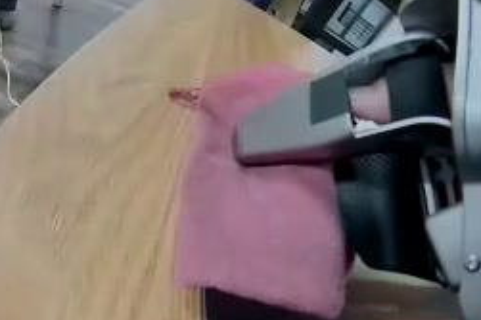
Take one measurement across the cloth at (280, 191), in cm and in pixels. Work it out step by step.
True size ≈ 7.4 cm
Endpoints: (181, 190), (335, 192)
Size in the image = √((335 − 181)² + (192 − 190)²) = 154 px
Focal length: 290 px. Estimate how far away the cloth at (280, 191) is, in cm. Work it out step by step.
Distance = focal length × true size ÷ size in the image = 290 × 7.4 ÷ 154 = 13.9 cm
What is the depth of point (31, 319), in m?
0.072
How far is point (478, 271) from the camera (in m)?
0.088
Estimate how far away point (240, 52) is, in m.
0.322
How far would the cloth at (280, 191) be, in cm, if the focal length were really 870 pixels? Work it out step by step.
Distance = focal length × true size ÷ size in the image = 870 × 7.4 ÷ 154 = 41.8 cm
